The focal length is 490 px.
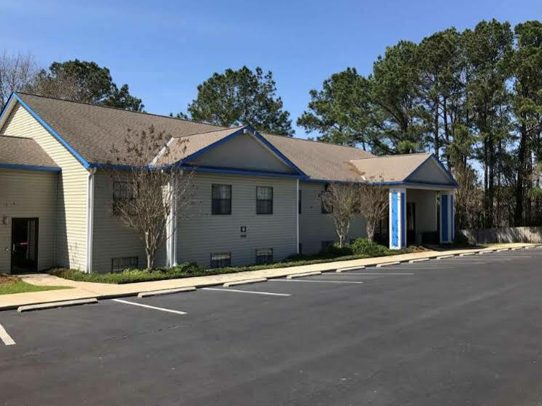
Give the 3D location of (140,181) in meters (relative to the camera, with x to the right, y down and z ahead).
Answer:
(-4.48, -0.73, 16.72)

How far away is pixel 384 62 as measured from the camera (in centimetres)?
4521

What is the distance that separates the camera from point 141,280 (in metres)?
15.7

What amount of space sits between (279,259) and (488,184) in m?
28.0

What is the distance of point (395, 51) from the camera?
4461 centimetres

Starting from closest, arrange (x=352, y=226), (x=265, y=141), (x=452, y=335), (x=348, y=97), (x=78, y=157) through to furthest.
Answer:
(x=452, y=335)
(x=78, y=157)
(x=265, y=141)
(x=352, y=226)
(x=348, y=97)

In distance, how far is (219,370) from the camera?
23.1 feet

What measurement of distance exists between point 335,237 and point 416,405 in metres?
21.8

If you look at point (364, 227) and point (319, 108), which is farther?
point (319, 108)

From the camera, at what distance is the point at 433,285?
15.4 meters

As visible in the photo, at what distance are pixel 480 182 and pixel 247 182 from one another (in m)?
29.5

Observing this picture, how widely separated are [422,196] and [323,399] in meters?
29.3

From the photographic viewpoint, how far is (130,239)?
1846 cm

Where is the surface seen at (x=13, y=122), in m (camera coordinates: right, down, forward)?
(-11.65, -3.66, 21.95)

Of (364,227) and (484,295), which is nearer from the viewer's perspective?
(484,295)

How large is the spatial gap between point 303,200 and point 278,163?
4182mm

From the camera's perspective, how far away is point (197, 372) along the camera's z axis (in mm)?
6944

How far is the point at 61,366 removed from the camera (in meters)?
7.23

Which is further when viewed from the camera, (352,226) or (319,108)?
(319,108)

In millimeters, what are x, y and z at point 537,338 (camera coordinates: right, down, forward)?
(4780, 2435, 8832)

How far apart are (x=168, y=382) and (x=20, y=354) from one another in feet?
9.68

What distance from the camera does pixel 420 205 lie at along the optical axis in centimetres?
3339

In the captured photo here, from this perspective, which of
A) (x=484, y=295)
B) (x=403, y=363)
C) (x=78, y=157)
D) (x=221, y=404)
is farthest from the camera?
(x=78, y=157)
